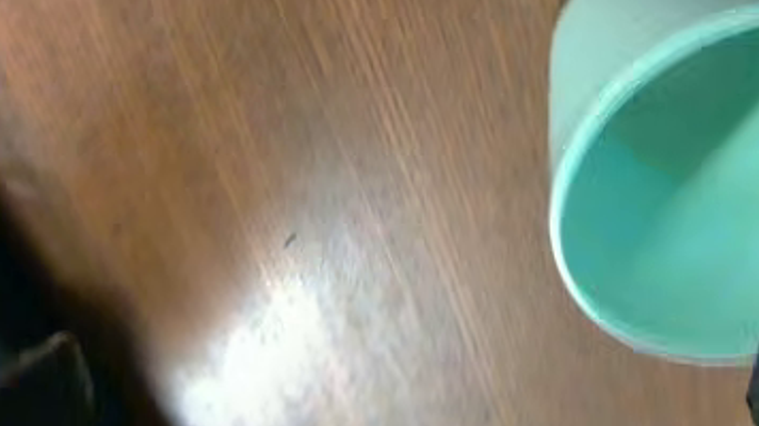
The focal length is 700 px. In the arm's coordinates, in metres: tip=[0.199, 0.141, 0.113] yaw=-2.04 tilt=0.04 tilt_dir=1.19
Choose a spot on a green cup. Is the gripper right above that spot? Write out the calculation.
Green cup: at (749, 167)
Going straight down, the gripper lands at: (446, 54)
Gap right in the image: about 0.079 m
Gap up in the image: about -0.017 m
Image right, in the arm's axes = (cos(yaw), sin(yaw)) = (cos(-2.04), sin(-2.04)) = (-0.452, -0.892)
Image up, in the arm's axes = (-sin(yaw), cos(yaw)) = (0.892, -0.452)
Move = gap right * image right + gap up * image up = 0.079 * (-0.452, -0.892) + (-0.017) * (0.892, -0.452) = (-0.051, -0.063) m
New position = tip + move = (0.199, 0.141) + (-0.051, -0.063) = (0.148, 0.078) m
Distance to move = sqrt((-0.051)^2 + (-0.063)^2) = 0.081 m
Lined up (within 0.02 m)? 0.081 >= 0.02, so no
